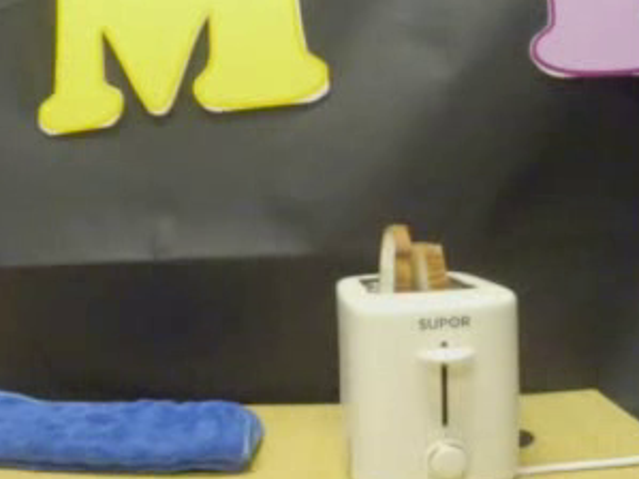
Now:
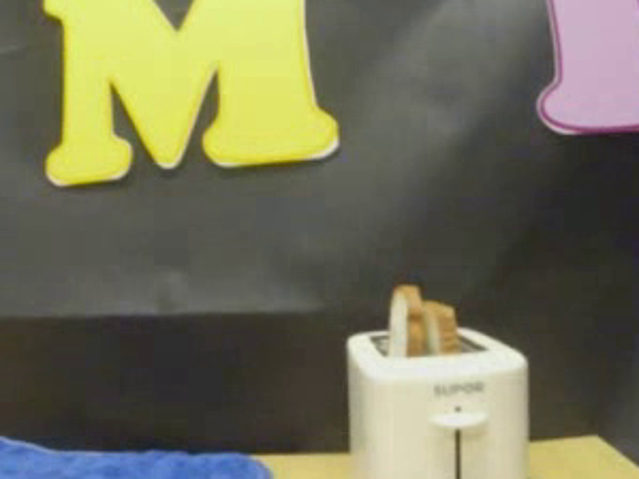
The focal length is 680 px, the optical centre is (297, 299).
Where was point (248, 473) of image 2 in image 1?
[236, 420]
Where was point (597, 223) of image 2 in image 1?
[592, 169]
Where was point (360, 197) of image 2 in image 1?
[351, 141]
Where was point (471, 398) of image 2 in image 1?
[457, 333]
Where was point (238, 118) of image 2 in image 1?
[228, 64]
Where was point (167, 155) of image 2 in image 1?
[158, 102]
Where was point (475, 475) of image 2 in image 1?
[463, 415]
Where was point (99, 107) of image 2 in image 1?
[91, 57]
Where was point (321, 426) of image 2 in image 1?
[312, 376]
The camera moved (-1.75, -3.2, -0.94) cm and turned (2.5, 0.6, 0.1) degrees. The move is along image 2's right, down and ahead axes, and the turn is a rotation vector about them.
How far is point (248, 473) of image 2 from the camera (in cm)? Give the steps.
Same point in image 1: (236, 420)
Lens distortion: too large to triangulate
Depth ≈ 62.8 cm
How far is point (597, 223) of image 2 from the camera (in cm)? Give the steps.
Same point in image 1: (592, 169)
Lens distortion: too large to triangulate
Depth ≈ 63.5 cm
